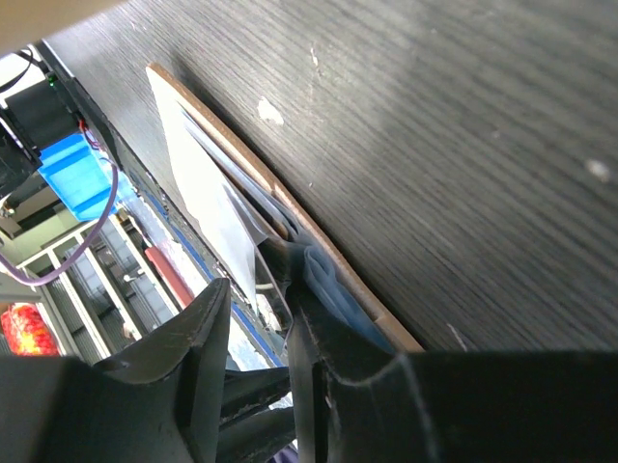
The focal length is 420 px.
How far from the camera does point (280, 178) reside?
0.373 feet

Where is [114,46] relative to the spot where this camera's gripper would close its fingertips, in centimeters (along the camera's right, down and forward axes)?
(-7.0, -10.5, 3.5)

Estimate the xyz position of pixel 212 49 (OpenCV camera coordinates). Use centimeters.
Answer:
(-2.4, -4.5, 10.1)

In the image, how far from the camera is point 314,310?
0.11 m

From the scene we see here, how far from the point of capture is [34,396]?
30mm

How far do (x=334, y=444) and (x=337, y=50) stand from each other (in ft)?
0.20

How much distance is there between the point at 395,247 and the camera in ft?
0.28

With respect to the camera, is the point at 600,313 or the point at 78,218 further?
the point at 78,218

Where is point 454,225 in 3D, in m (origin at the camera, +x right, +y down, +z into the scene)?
(0.022, -0.001, 0.068)

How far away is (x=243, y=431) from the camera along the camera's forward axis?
0.16 meters

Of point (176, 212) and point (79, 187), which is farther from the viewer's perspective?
point (79, 187)

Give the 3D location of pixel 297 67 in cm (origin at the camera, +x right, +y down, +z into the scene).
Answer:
(-0.2, -3.0, 7.7)

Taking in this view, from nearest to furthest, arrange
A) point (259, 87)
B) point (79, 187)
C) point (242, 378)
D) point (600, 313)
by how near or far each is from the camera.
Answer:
point (600, 313)
point (259, 87)
point (242, 378)
point (79, 187)

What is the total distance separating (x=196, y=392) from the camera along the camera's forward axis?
75mm

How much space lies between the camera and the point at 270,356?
1.082 ft

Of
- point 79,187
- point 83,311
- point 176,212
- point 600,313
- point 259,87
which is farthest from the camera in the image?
point 83,311

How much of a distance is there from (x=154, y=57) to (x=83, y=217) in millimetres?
913

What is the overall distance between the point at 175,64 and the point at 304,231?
0.07m

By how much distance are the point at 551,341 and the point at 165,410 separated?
57mm

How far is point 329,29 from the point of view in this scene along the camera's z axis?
0.06m

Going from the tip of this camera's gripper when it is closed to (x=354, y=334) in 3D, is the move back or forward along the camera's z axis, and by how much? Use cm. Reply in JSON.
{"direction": "back", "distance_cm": 5.5}

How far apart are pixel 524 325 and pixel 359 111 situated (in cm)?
4.3

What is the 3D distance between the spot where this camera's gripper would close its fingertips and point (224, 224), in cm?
3.5

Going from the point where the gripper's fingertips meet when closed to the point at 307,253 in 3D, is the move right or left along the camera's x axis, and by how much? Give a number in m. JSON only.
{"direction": "right", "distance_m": 0.018}

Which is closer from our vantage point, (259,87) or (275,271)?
(259,87)

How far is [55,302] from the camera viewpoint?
3.96 metres
